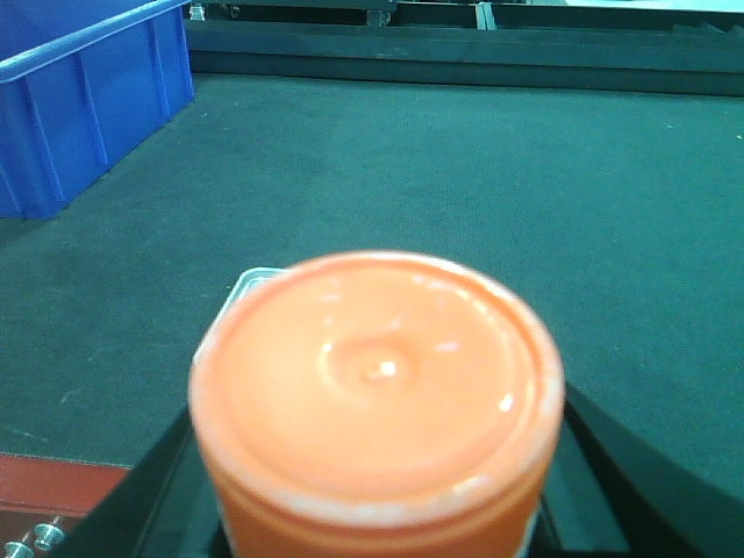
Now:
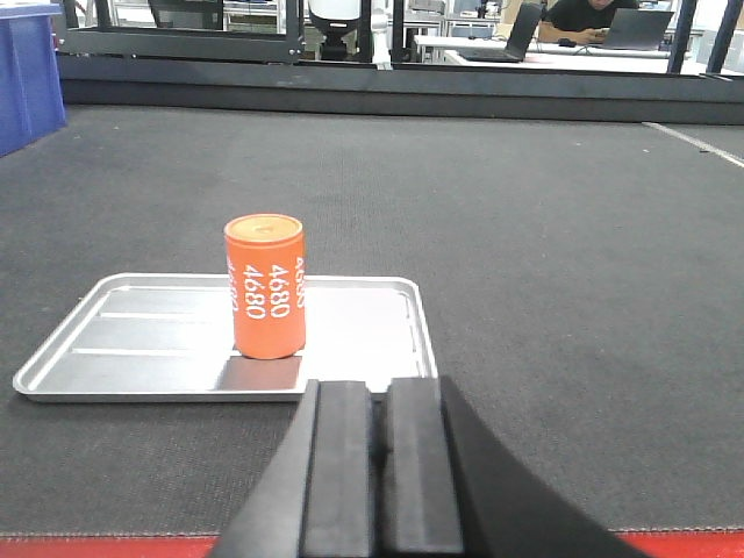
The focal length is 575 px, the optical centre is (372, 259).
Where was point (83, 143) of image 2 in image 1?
[211, 122]
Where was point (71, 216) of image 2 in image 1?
[211, 205]
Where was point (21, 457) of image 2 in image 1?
hidden
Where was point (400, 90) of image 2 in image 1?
[495, 61]
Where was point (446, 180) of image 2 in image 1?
[530, 171]
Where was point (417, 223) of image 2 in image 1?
[498, 222]
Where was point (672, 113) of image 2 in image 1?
out of view
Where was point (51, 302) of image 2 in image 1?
[207, 290]
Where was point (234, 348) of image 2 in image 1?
hidden
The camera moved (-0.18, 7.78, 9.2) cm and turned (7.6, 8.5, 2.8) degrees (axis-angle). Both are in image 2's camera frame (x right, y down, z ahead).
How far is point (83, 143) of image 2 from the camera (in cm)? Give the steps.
Same point in image 1: (211, 122)
Lens distortion: small
With the camera's turn undone = (211, 122) rotated by (-7.6, -8.5, -2.8) degrees = (114, 206)
Disparity in y = 206 − 143 = 63 px
Pixels from centre = 206 − 259 = -53 px
Depth = (focal length × move down − pixels from centre × move ahead) ÷ disparity = (575 × 7.78 − (-53) × 9.2) ÷ 63 = (4473.5 − (-487.6)) ÷ 63 = 4961.1 ÷ 63 = 78.7 cm
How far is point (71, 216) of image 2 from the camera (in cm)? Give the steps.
Same point in image 1: (211, 205)
Lens distortion: small
With the camera's turn undone = (211, 205) rotated by (-7.6, -8.5, -2.8) degrees = (114, 291)
Disparity in y = 291 − 216 = 75 px
Pixels from centre = 291 − 259 = 32 px
Depth = (focal length × move down − pixels from centre × move ahead) ÷ disparity = (575 × 7.78 − 32 × 9.2) ÷ 75 = (4473.5 − 294.4) ÷ 75 = 4179.1 ÷ 75 = 55.7 cm
